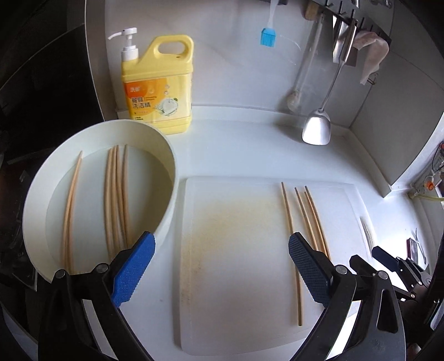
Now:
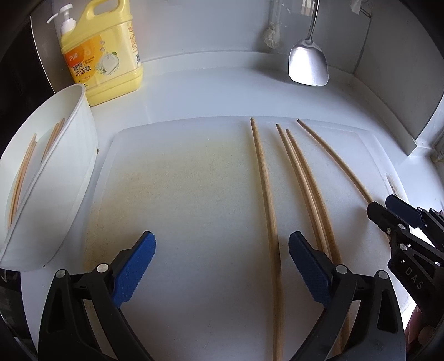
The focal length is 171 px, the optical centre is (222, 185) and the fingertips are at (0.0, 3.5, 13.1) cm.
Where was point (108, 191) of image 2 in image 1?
[193, 227]
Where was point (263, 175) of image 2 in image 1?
[290, 225]
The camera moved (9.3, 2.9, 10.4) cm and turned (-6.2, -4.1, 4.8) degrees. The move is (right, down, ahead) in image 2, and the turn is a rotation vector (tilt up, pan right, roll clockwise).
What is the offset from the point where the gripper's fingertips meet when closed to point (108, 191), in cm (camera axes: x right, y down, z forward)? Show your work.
Match in image 1: (193, 227)
Lens distortion: too large to triangulate
Depth by eye ≈ 13.6 cm
Right of the camera ≈ -10.8 cm
Down from the camera ≈ 0.5 cm
From the fingertips = (right, down, depth) − fingertips = (-10.8, 0.5, 13.6) − (0.0, 3.5, 13.1) = (-10.8, -3.0, 0.5) cm
If I closed now, would that point be between the fingertips? no
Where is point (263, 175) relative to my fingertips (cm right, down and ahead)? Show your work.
Match in image 1: (290, 225)
Lens distortion: too large to triangulate
Depth by eye ≈ 14.2 cm
Right of the camera = (x − centre x) × depth / focal length = (263 − 222) × 14.2 / 171 = 3.4 cm
Down from the camera = (y − centre y) × depth / focal length = (175 − 185) × 14.2 / 171 = -0.8 cm
From the fingertips = (right, down, depth) − fingertips = (3.4, -0.8, 14.2) − (0.0, 3.5, 13.1) = (3.4, -4.3, 1.1) cm
If I closed now, would that point be between the fingertips? no
